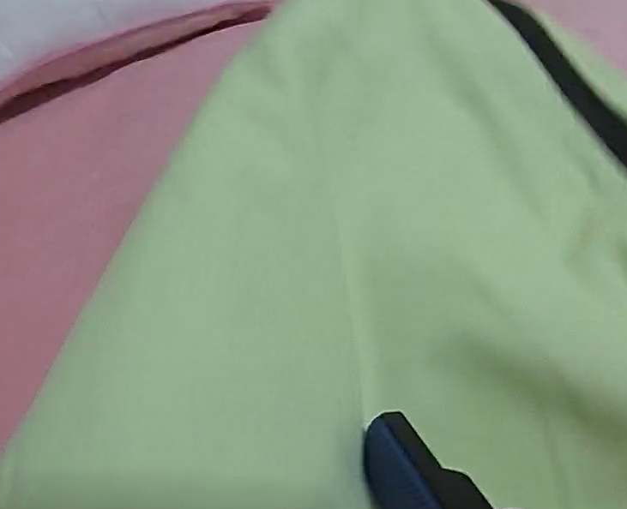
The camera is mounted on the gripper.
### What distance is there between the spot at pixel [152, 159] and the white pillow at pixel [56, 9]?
23.2 cm

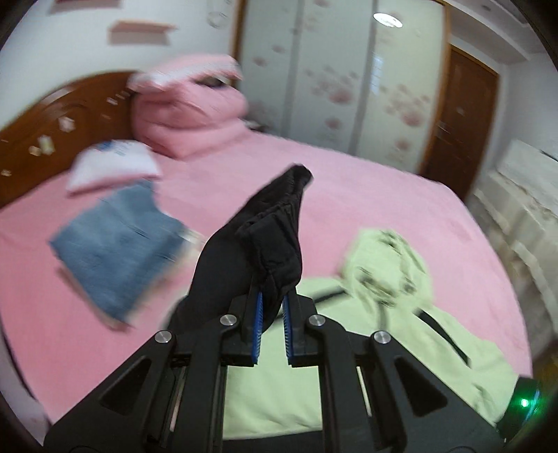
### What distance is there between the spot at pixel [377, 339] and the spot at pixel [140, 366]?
8.1 cm

